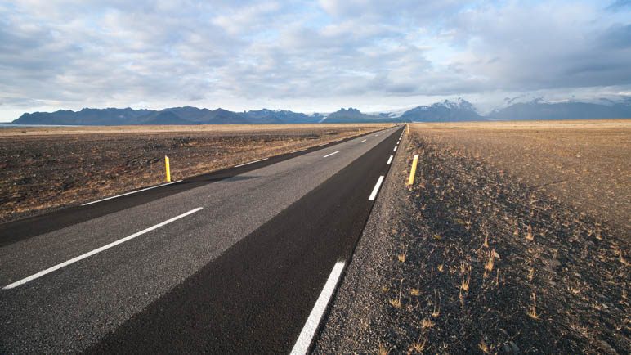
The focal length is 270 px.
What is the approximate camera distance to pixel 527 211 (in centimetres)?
762

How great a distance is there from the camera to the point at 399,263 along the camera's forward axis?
14.2 feet

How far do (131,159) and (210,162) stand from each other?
775 centimetres

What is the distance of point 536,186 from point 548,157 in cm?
1044

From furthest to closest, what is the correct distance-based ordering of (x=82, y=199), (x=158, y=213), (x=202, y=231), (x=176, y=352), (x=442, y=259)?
(x=82, y=199), (x=158, y=213), (x=202, y=231), (x=442, y=259), (x=176, y=352)

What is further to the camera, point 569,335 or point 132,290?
point 132,290

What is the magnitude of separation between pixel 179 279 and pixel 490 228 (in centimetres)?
639

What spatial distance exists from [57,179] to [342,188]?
14720mm

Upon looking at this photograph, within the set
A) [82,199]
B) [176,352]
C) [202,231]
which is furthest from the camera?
[82,199]

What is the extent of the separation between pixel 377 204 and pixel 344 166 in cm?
620

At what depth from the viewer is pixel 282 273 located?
13.1 feet

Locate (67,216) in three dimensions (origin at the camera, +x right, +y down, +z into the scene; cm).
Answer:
(-625, 98, 677)

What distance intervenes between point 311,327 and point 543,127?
95.6 meters

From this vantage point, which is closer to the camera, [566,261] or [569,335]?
[569,335]

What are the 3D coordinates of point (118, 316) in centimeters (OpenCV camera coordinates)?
(-231, 163, 315)

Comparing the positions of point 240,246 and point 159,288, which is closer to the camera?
point 159,288

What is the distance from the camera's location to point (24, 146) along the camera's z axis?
31.2 meters

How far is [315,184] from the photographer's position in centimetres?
959

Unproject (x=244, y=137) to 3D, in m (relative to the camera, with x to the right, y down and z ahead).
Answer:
(-11.85, -6.78, 45.03)

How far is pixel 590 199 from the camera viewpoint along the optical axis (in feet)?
29.7

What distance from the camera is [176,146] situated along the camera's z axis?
101 ft

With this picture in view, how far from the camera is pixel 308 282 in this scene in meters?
3.76

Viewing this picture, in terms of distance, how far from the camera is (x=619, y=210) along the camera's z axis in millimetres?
7965
